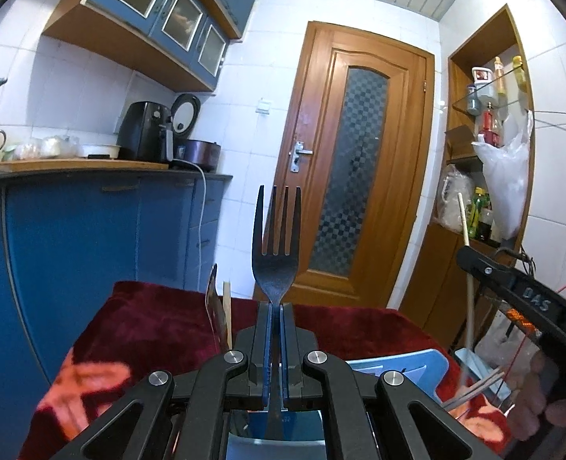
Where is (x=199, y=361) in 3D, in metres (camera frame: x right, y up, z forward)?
(-0.100, -0.156, 0.248)

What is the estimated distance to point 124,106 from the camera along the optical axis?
964mm

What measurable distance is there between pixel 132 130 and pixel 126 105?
1.047 ft

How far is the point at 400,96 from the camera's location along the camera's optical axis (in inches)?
47.12

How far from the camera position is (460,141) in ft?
3.083

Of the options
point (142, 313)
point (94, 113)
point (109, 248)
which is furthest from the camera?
point (94, 113)

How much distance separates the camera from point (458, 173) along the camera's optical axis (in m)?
0.977

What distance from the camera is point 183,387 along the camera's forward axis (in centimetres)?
6.1

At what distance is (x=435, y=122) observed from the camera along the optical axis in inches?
47.08

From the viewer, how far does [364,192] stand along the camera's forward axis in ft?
4.396

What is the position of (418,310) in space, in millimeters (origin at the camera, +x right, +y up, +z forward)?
(696, -401, 1061)

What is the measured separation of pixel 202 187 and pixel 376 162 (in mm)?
960

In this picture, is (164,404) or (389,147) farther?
(389,147)

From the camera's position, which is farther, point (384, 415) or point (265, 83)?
point (265, 83)

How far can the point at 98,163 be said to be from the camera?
0.460 metres

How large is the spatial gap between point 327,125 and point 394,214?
645 millimetres

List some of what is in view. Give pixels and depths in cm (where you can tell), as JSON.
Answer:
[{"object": "dark red velvet cloth", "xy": [156, 322], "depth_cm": 29.4}, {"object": "pale blue plastic container", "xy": [275, 457]}, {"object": "glass pane", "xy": [358, 172]}]

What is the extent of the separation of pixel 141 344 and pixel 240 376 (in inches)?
10.07
